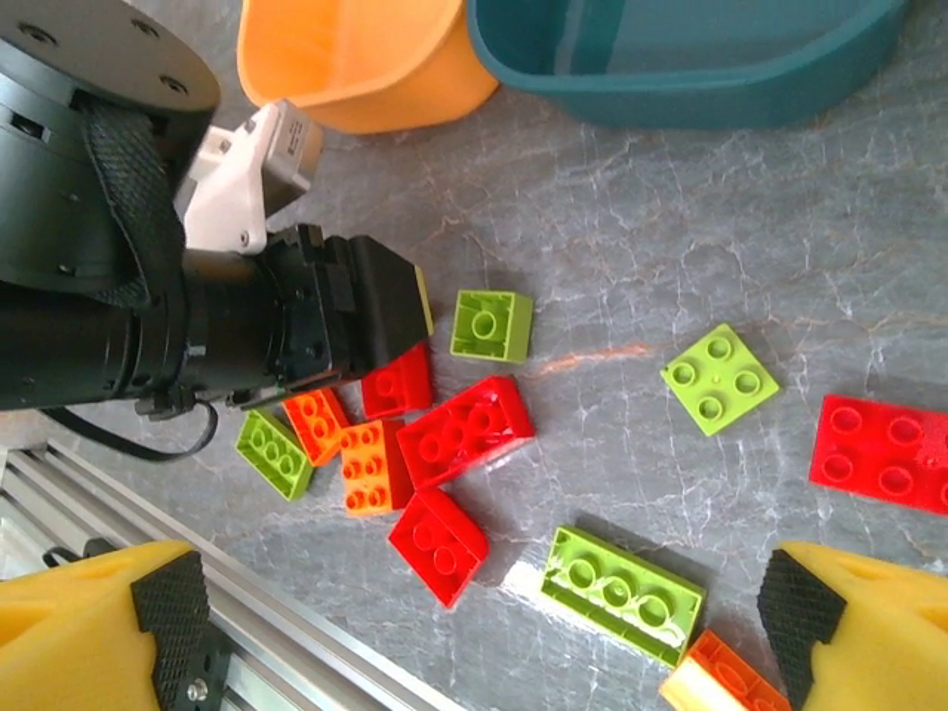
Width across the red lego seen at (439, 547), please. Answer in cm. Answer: Approximately 4.7cm.
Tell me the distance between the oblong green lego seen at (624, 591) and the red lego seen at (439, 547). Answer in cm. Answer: Approximately 8.7cm.
